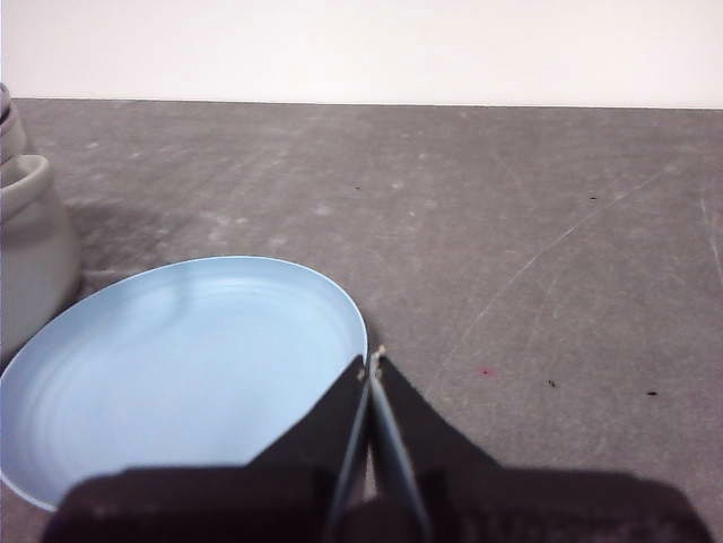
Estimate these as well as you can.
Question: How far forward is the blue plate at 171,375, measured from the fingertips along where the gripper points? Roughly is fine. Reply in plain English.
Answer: Counting only the direction the gripper points, the blue plate at 171,375 is ahead of the jaw tips by 15 centimeters.

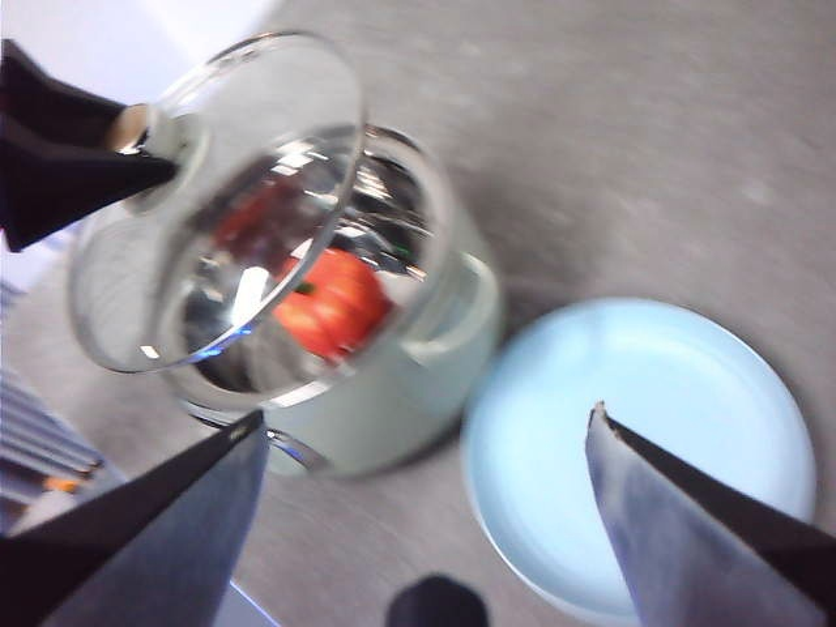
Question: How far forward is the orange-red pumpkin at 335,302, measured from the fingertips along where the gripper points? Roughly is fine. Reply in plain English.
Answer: Counting only the direction the gripper points, the orange-red pumpkin at 335,302 is ahead of the jaw tips by 27 centimeters.

